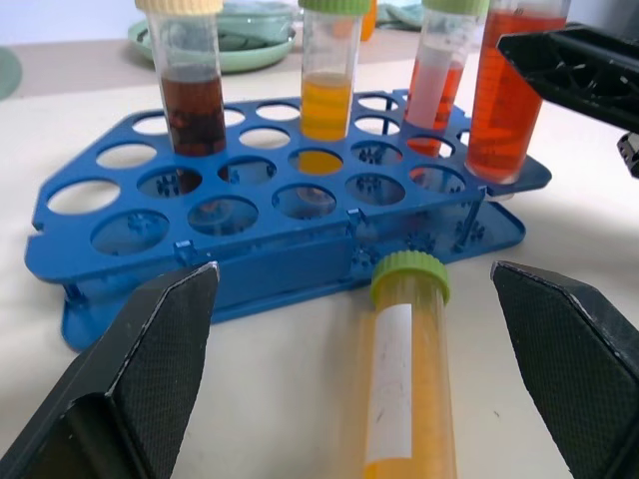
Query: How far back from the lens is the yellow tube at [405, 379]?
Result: 5.1 in
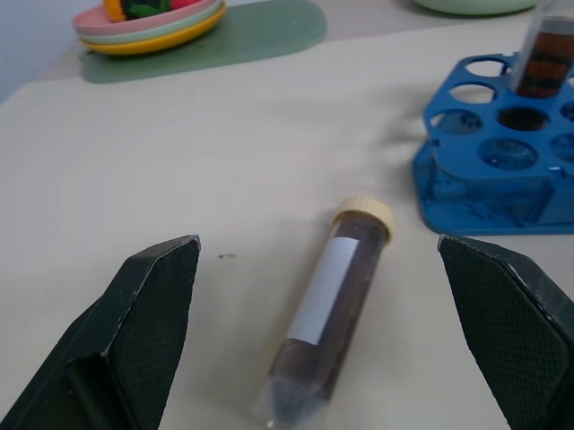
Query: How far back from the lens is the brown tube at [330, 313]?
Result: 6.0 in
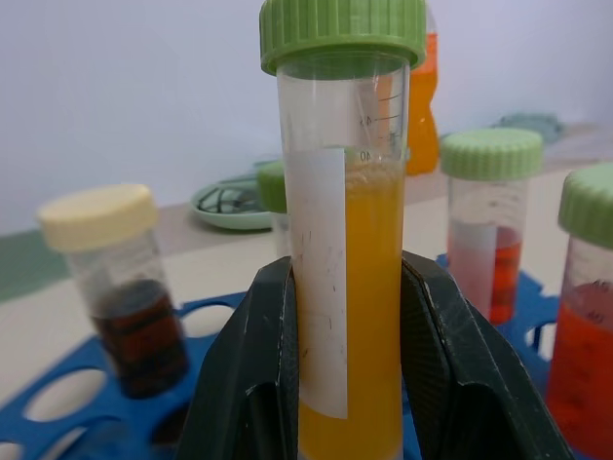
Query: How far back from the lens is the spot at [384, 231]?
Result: 3.2 in
